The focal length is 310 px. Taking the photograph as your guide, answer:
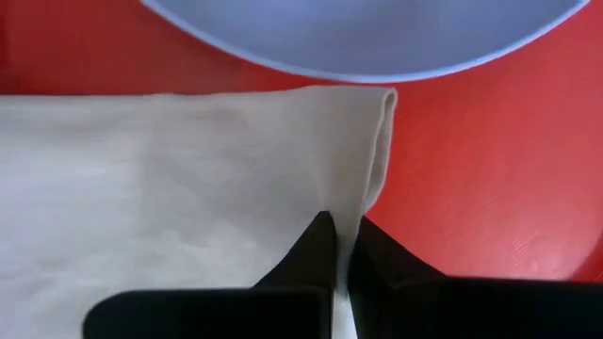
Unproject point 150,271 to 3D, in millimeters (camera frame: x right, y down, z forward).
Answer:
(-70, 45, 135)

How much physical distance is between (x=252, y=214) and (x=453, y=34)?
0.117 meters

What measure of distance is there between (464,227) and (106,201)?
180 mm

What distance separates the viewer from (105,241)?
130 mm

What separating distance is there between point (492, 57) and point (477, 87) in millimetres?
45

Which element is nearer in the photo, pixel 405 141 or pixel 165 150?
pixel 165 150

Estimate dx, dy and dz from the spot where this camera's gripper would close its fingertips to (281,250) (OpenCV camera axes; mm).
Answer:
(-23, 17, 26)

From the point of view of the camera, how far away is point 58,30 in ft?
0.434

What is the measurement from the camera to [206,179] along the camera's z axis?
13.1 centimetres

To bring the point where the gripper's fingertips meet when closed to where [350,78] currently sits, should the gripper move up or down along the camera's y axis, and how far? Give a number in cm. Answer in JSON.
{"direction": "up", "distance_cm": 5.3}

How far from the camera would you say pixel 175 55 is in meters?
0.139

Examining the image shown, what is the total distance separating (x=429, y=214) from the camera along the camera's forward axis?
0.168 m

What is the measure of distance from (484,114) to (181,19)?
15.0 centimetres

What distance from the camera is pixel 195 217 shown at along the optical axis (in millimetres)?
133

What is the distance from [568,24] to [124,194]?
9.10 inches

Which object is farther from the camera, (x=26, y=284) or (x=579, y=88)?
(x=579, y=88)

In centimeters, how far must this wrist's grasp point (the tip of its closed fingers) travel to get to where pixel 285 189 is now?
3.2

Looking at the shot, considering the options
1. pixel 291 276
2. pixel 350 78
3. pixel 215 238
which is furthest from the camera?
pixel 215 238

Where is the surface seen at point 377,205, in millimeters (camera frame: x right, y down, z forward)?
(37, 19, 164)

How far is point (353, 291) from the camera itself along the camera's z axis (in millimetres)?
84

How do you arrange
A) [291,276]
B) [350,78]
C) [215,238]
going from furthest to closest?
1. [215,238]
2. [350,78]
3. [291,276]

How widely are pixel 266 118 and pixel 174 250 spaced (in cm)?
7.1

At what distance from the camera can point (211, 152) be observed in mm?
130

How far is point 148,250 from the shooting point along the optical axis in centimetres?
13.3

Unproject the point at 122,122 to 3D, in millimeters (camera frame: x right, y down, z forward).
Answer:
(-76, -20, 124)

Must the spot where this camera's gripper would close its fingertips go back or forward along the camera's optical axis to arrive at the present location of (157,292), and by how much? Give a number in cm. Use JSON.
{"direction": "back", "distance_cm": 7.4}
